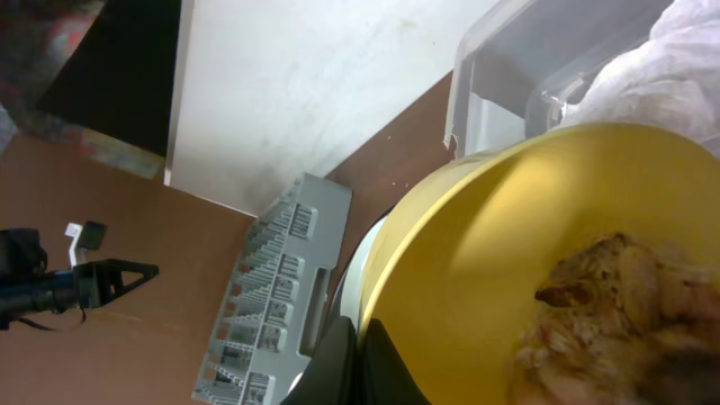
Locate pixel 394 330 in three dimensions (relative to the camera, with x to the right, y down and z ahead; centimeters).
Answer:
(1.2, 4.3, 12.1)

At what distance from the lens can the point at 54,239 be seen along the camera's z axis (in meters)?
1.007

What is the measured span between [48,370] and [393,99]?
3.545ft

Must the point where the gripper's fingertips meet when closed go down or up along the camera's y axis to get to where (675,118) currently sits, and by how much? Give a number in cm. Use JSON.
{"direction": "up", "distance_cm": 8.5}

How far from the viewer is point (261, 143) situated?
0.844m

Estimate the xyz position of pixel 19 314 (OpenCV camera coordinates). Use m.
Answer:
(-0.487, 0.163, 0.523)

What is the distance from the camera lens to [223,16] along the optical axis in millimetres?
533

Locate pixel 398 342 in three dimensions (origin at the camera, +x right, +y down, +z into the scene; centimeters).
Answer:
(1.4, 4.7, 12.3)

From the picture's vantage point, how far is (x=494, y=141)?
293 mm

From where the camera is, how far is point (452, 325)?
0.135 m

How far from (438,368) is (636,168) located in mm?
92

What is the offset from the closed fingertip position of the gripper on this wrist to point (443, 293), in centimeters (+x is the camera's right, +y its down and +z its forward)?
(3.1, -0.2, 3.5)

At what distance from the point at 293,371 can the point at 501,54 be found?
518 mm

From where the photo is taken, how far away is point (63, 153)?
1.061 metres

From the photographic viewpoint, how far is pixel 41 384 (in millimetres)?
908

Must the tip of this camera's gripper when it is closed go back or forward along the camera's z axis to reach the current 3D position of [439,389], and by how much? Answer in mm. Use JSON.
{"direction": "forward", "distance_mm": 34}

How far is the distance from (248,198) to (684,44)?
1.090 meters

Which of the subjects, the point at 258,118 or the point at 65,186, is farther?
the point at 65,186

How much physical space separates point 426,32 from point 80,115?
111.9 cm

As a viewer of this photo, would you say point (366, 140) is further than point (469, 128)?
Yes

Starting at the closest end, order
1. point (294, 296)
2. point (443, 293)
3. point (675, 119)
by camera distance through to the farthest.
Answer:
point (443, 293) → point (675, 119) → point (294, 296)

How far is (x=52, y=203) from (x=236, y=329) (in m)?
0.670

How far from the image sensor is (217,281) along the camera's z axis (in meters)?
1.160

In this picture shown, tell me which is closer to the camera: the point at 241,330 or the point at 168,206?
the point at 241,330

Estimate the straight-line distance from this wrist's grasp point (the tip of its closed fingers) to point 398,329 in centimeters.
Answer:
3.2

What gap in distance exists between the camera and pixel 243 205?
1217mm

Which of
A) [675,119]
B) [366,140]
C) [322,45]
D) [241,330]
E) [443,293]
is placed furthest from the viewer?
[241,330]
